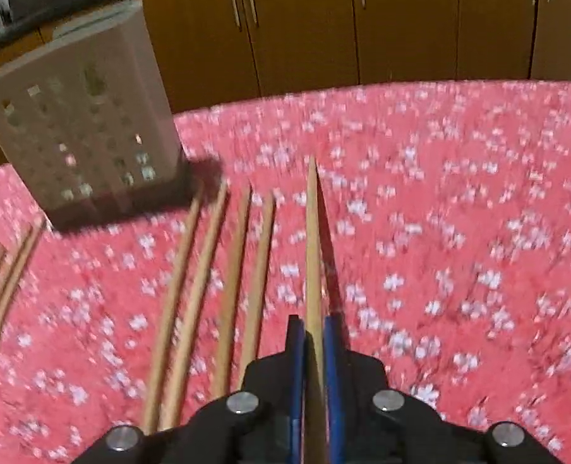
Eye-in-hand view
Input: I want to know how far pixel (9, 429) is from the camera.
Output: Approx. 164 mm
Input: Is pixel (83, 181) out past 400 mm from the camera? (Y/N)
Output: N
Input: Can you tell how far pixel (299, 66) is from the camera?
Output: Approx. 1333 mm
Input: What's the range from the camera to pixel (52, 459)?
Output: Approx. 152 mm
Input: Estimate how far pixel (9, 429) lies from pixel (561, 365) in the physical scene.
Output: Approx. 304 mm
